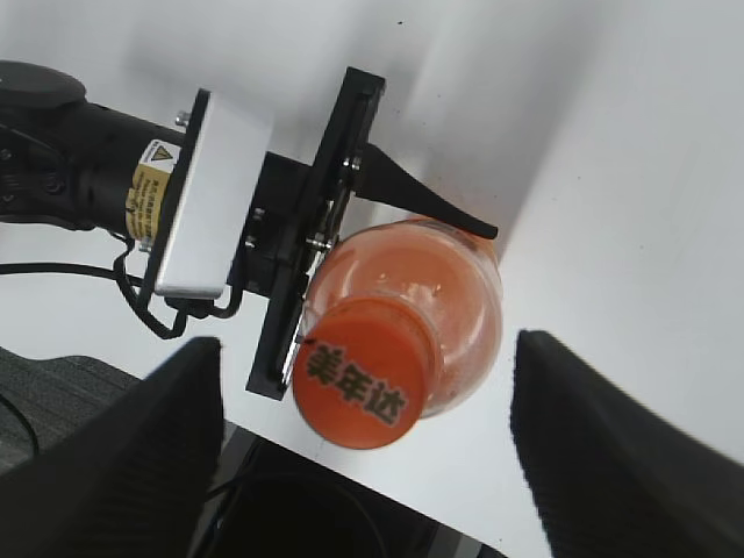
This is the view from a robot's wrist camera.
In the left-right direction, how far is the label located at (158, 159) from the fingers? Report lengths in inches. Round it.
Approximately 3 in to the left.

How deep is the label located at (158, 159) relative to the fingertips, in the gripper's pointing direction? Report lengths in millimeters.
147 mm more.

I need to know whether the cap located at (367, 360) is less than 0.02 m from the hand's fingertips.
yep

